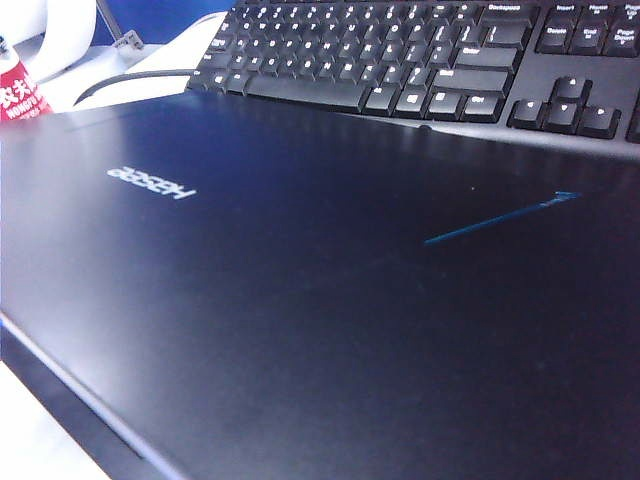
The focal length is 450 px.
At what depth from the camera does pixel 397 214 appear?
0.17m

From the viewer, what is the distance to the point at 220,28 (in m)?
0.44

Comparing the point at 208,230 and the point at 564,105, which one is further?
the point at 564,105

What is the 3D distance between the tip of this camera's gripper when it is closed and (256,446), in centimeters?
1.5

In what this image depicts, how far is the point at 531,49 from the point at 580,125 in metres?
0.07

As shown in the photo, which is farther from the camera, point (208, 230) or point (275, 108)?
point (275, 108)

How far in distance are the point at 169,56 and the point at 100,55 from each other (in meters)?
0.16

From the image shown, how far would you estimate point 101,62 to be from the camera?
0.60 metres

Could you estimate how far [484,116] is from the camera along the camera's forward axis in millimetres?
285

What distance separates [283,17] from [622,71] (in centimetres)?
27.3

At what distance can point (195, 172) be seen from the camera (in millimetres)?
213

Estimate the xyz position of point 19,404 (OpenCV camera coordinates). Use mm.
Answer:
(-148, 80, 220)

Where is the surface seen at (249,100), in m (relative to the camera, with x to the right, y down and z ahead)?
(-0.062, -0.113, 0.373)

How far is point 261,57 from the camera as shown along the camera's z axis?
0.39 metres

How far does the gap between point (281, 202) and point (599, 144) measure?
7.33 inches

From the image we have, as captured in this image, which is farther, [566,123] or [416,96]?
[416,96]

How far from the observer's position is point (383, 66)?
333 millimetres

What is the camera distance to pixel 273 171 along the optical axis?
215 mm

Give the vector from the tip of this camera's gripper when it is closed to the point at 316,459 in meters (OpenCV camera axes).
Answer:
(0.007, 0.001, -0.017)

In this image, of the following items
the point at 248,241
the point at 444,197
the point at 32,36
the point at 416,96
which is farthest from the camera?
the point at 32,36

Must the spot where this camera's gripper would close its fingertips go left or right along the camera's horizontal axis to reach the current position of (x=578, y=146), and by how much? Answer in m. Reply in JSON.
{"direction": "right", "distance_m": 0.151}

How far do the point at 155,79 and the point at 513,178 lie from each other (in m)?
0.40

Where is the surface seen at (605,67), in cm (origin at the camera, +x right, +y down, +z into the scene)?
(16.4, -10.0, 26.7)

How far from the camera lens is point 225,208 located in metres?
0.18

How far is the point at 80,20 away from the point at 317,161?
0.48m

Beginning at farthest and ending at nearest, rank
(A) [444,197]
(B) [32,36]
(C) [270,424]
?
(B) [32,36] > (A) [444,197] > (C) [270,424]
